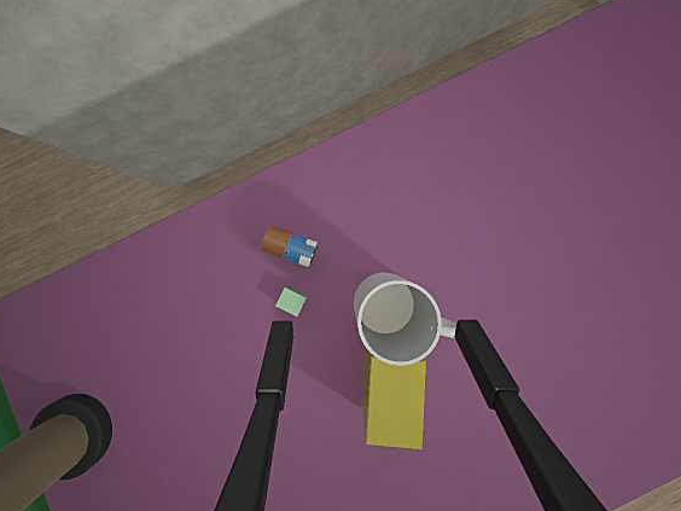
Operator: Should the end effector go left or right so it's aligned with the block located at (291, 301)?
Robot: left
Operator: In the direction the gripper is pointing, how far off is the block located at (291, 301)?
Robot: 20 centimetres
Operator: Which one's closer to my fingers, the mug or the block located at (393, 402)?
Robot: the block
Operator: How should I move — left/right, up/down — so the gripper aims at point (459, 456)?
Robot: right: 13 centimetres, then down: 31 centimetres
Operator: Can you tell how far the battery is from the camera?
Robot: 37 centimetres
Operator: Is the battery leftwards compared to the claw? True or false?
Robot: true
Operator: Is point (322, 209) left or right of the gripper, and by how much?
Robot: left: 3 centimetres
Operator: For alignment with point (382, 284), what lateral step should the arm take?
Robot: right: 3 centimetres
